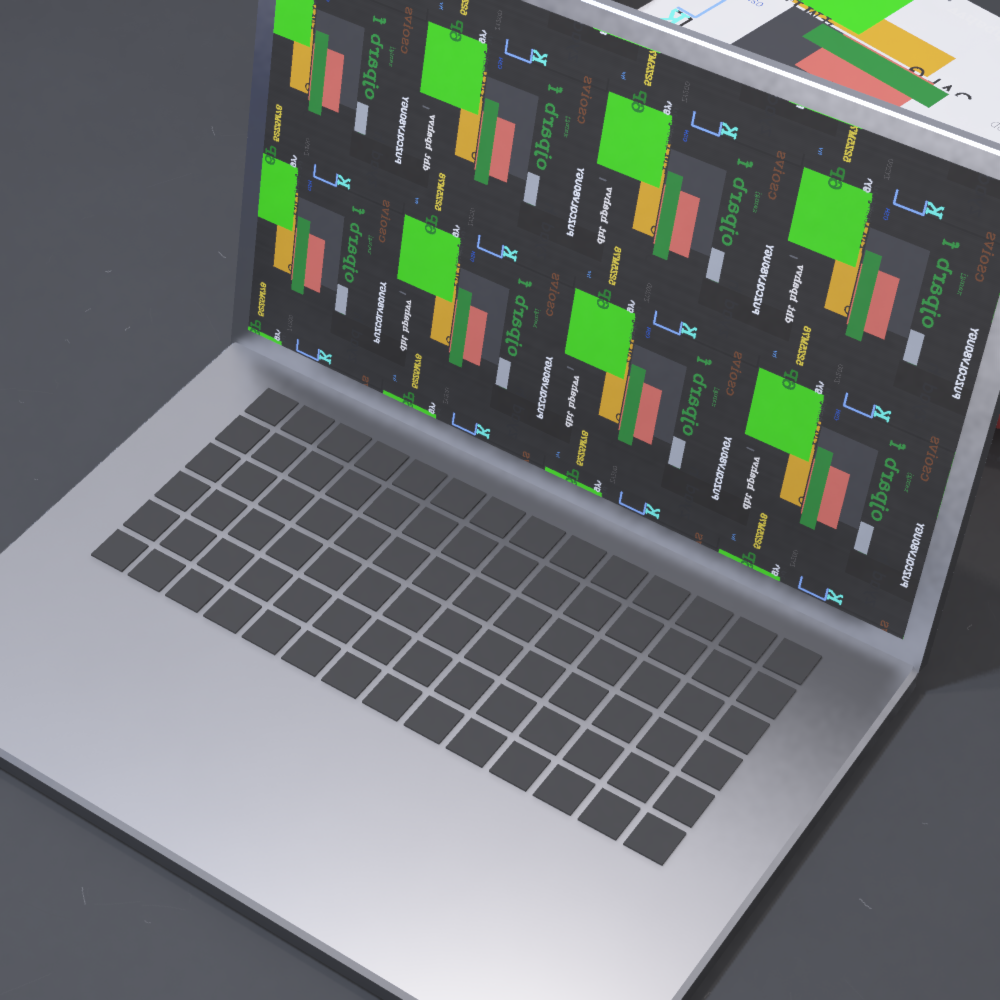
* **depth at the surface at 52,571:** 91 centimeters
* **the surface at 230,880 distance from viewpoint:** 81 centimeters
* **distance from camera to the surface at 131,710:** 87 centimeters
